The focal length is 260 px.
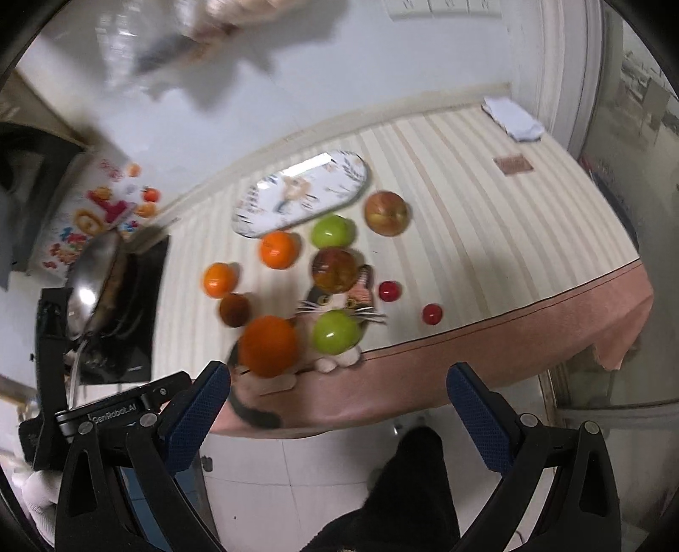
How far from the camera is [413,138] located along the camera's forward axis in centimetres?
45.9

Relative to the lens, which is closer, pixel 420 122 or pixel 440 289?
pixel 440 289

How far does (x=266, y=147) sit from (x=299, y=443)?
3.731 ft

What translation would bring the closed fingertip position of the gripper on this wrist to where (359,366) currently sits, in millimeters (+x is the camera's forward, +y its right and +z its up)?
(197, 28, -59)

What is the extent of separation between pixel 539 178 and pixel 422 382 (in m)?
0.410

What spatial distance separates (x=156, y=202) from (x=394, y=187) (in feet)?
2.096

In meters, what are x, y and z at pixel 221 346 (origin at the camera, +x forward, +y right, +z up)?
(0.407, -0.195, -0.094)

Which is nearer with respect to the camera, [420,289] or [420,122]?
[420,289]

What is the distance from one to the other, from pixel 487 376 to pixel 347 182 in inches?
15.09

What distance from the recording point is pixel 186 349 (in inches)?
17.02

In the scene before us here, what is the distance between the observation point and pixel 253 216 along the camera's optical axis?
48.9cm

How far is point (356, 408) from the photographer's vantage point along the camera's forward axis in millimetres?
307

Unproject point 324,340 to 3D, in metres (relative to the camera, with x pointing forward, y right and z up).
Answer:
(0.319, -0.016, -0.061)

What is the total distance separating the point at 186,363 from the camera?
1.379 ft

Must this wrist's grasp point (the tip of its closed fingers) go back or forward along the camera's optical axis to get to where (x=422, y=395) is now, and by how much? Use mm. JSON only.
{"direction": "forward", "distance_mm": 158}

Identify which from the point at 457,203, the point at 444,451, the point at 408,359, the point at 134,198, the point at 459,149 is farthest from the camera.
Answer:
the point at 444,451

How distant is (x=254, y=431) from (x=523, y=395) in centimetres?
104.5

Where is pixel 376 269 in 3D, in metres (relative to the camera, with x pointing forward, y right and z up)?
(0.372, 0.056, 0.030)

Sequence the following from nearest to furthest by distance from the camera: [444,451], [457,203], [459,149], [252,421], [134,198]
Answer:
[252,421]
[457,203]
[459,149]
[134,198]
[444,451]

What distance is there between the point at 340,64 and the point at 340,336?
19.94 inches

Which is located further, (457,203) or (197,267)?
(197,267)

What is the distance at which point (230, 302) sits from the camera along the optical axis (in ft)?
1.254

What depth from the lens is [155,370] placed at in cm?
44.2

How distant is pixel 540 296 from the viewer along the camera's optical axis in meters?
0.280

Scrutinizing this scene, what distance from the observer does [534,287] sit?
0.286m

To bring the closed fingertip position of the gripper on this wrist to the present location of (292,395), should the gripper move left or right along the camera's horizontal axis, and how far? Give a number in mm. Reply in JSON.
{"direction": "left", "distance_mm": 63}

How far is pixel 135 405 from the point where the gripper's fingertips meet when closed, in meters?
0.149
